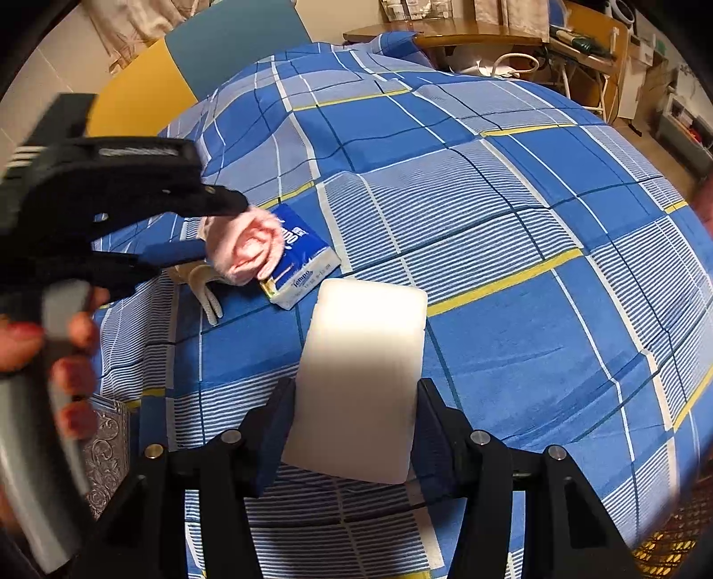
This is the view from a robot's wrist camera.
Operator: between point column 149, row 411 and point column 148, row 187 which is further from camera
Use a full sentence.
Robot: As for point column 149, row 411 and point column 148, row 187, the farther away is point column 149, row 411.
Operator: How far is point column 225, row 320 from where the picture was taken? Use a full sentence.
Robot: Point column 225, row 320 has a depth from the camera of 206 mm.
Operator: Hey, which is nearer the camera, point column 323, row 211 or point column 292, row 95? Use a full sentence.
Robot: Of point column 323, row 211 and point column 292, row 95, the camera is closer to point column 323, row 211.
